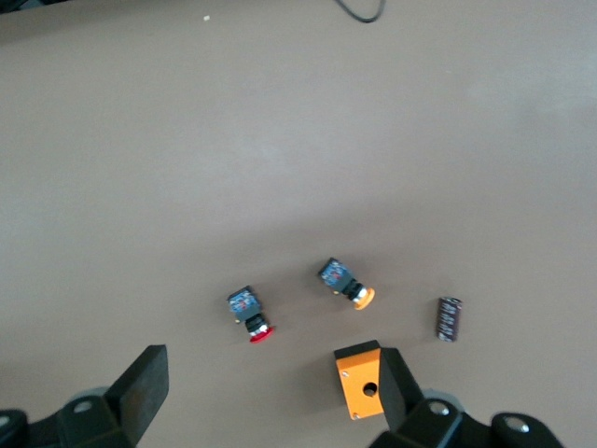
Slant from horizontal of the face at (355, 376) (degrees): 4
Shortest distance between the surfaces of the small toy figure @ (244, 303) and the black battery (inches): 9.9
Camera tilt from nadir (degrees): 7
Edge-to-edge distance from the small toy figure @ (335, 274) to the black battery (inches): 4.3
